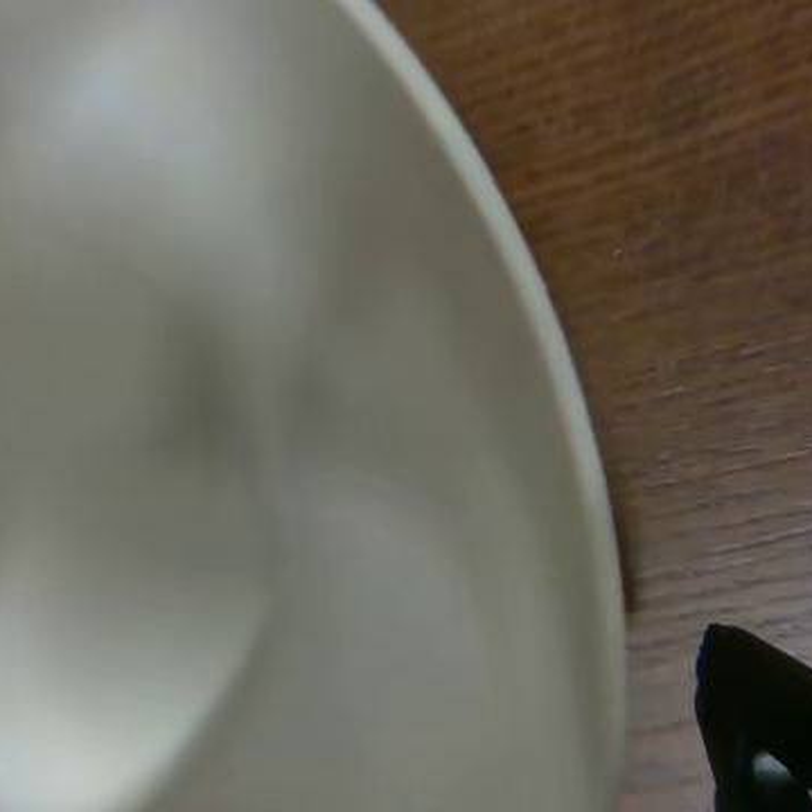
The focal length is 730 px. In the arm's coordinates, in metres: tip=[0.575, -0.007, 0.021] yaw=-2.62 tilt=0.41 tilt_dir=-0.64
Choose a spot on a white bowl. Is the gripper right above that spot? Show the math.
White bowl: at (89, 386)
Spot straight below the gripper: (335, 611)
Offset right in the image ≈ -0.042 m
Offset up in the image ≈ 0.036 m
Image right, in the arm's axes = (cos(yaw), sin(yaw)) = (cos(-2.62), sin(-2.62)) = (-0.867, -0.498)
Image up, in the arm's axes = (-sin(yaw), cos(yaw)) = (0.498, -0.867)
Move = offset right * image right + offset up * image up = -0.042 * (-0.867, -0.498) + 0.036 * (0.498, -0.867) = (0.054, -0.010) m
New position = tip + move = (0.575, -0.007) + (0.054, -0.010) = (0.629, -0.017) m
Distance to move = sqrt(0.054^2 + (-0.010)^2) = 0.055 m
Lined up (within 0.02 m)? 0.055 >= 0.02, so no
